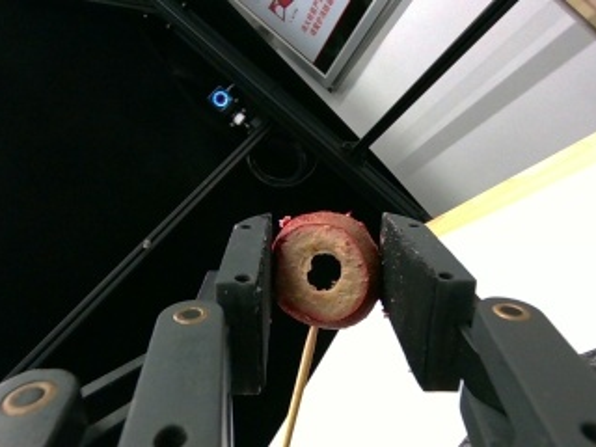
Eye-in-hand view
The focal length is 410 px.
Estimate how far from the lens the spot at 40,71 is.

1.25 m

The spot at 410,142 to the spot at 99,69, how far?

1.18 m

Can you tell how far the spot at 431,148 is from the camera?

1.62 m

In this picture, how far from the camera is the spot at 410,142?

1.66 m

Find the real distance, not the image one, between the spot at 17,276 and the spot at 40,71.

0.64 m

For the spot at 99,69 and the spot at 423,84, how much farther from the camera is the first?

0.18 m

whats closer to the camera the spot at 17,276 or the spot at 256,168

the spot at 17,276

